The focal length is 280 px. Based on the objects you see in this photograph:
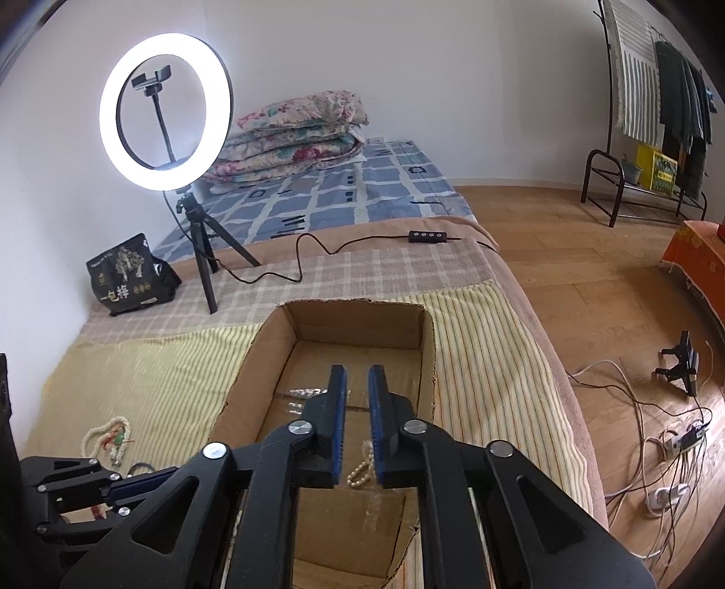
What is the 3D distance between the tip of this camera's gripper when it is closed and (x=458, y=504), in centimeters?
8.5

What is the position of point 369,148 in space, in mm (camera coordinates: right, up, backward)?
(66, 767, -1250)

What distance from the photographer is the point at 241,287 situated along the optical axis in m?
0.463

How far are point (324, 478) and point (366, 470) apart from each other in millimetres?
179

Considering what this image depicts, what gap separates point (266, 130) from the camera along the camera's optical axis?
89.5 centimetres

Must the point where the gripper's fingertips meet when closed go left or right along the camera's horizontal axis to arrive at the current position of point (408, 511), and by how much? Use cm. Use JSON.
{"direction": "right", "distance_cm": 3.9}

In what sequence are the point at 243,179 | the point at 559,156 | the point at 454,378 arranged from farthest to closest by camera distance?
the point at 559,156
the point at 243,179
the point at 454,378

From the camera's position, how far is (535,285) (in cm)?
81.1

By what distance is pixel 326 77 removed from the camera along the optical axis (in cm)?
112.9

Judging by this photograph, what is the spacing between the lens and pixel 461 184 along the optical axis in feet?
4.955

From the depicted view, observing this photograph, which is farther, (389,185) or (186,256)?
(389,185)

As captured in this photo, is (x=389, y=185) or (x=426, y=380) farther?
(x=389, y=185)

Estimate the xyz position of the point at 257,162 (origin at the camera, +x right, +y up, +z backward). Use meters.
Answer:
(-0.410, 0.570, -0.997)

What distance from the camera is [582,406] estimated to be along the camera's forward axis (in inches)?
18.77

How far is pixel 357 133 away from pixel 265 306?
85.7 centimetres

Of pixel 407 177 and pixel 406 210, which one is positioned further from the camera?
pixel 407 177

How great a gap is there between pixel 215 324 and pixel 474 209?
4.233 feet

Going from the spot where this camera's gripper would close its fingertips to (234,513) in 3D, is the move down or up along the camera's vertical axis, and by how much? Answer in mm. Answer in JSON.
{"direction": "down", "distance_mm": 22}

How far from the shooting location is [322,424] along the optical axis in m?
0.080

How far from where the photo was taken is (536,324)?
0.322 metres

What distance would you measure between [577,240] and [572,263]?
229mm

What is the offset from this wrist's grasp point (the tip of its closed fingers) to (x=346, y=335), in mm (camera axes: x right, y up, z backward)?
(-12, -2, -186)

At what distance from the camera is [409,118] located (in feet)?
4.196

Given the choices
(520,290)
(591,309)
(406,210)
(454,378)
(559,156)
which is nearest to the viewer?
(454,378)

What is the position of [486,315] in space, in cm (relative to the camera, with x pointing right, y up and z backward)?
(16.1, -1.7, -32.1)

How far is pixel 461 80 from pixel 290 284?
149.9cm

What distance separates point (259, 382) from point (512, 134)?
5.843ft
